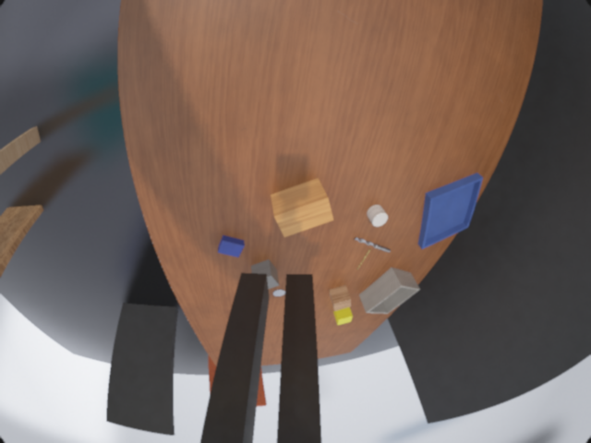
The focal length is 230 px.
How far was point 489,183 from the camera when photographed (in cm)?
53.3

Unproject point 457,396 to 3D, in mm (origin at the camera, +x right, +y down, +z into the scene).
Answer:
(625, 675, 528)

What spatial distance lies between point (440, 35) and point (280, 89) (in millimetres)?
208

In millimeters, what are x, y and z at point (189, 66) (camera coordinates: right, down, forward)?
(-100, -146, 163)

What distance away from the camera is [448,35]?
0.162m

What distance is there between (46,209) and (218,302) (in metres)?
1.515

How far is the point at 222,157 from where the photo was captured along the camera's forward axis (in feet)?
0.766

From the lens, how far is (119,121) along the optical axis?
0.707 meters

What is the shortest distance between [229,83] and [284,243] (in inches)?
9.12

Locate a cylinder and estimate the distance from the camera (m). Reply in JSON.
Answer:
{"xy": [377, 215], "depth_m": 0.307}

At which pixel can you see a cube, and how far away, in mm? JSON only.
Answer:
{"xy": [269, 269], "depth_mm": 342}

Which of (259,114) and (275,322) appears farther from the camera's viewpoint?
(275,322)

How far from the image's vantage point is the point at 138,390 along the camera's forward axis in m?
1.036

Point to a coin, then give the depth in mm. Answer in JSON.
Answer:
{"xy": [279, 293], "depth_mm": 427}

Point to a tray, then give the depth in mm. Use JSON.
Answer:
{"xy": [449, 209], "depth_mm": 362}

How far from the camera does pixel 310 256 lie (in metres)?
0.371

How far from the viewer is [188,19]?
0.431ft

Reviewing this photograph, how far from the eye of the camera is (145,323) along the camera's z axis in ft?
4.810

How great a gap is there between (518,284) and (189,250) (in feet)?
2.720

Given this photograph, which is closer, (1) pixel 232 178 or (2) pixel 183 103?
(2) pixel 183 103

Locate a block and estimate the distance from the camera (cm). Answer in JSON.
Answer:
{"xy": [301, 208], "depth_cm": 24.6}

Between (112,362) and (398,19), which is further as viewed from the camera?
(112,362)
